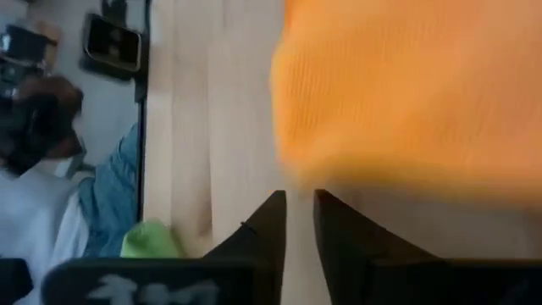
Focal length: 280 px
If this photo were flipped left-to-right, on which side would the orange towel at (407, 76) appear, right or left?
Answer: left
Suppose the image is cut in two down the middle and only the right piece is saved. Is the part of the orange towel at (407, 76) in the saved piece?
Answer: yes
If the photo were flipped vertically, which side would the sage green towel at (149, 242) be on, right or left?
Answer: left
